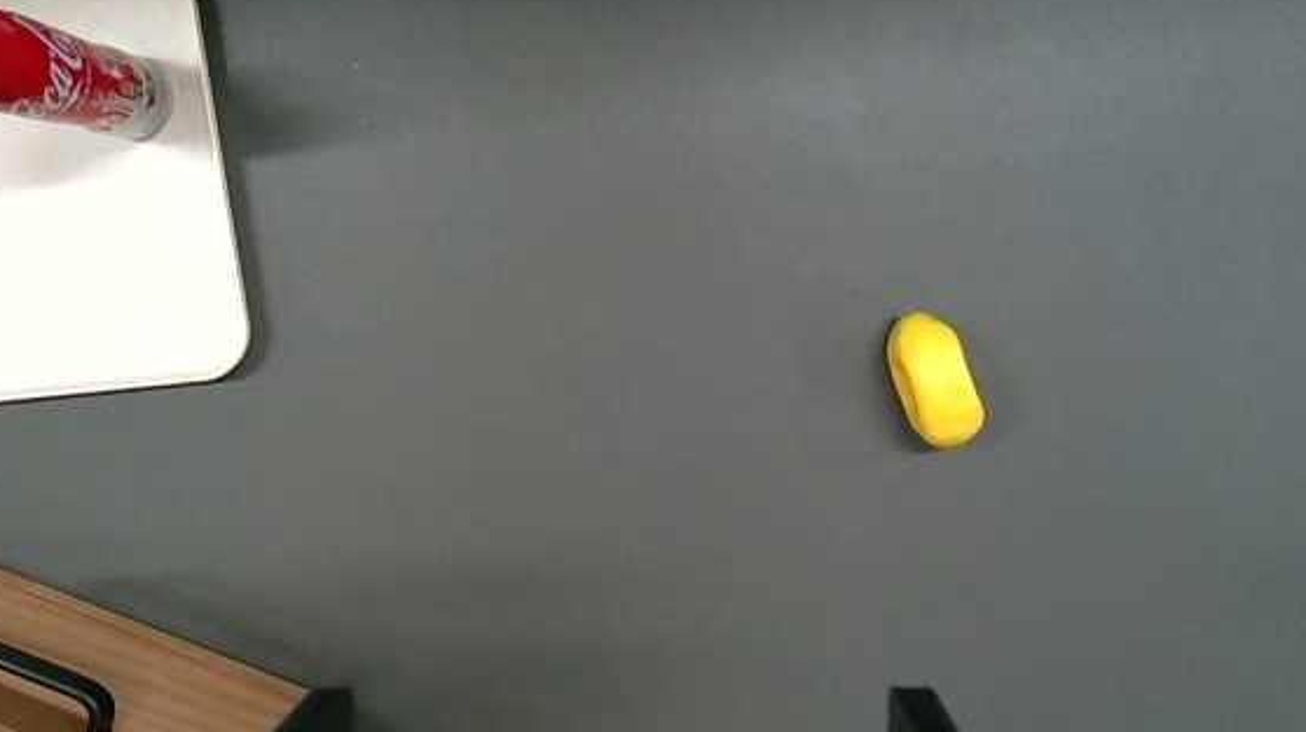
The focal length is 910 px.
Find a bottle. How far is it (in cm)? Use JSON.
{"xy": [10, 61], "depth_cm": 44.3}
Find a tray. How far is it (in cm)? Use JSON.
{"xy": [73, 253], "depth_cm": 57.9}
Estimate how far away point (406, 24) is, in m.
0.557
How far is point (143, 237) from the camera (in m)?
0.576
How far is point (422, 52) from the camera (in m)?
0.559
